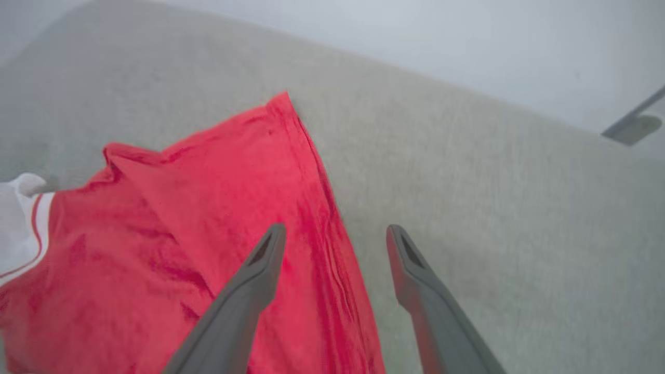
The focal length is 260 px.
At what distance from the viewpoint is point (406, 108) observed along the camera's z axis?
263mm

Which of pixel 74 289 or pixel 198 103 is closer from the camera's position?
pixel 74 289

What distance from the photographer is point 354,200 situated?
0.732 ft

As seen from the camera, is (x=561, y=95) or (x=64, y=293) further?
(x=561, y=95)

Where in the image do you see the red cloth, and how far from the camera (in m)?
[208,217], 0.219 m

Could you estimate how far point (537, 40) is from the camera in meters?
0.358

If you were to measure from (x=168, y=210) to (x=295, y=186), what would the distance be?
11.2 cm

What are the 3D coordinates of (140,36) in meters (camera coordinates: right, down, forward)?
(-0.253, -0.197, 0.330)

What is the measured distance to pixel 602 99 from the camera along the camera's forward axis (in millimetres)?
382

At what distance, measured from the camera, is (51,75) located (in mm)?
312

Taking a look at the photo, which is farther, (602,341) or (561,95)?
(561,95)

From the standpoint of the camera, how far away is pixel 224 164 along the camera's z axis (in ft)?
0.784

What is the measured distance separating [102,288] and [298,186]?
182mm

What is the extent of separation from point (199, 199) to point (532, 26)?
1.558 ft

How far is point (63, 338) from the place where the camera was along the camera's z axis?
0.192 meters

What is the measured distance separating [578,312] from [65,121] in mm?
525

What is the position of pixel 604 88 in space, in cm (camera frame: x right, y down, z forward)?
(40.9, -14.6, 36.9)

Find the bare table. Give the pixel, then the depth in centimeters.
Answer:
(493, 208), 21.9 centimeters

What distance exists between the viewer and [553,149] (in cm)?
24.5
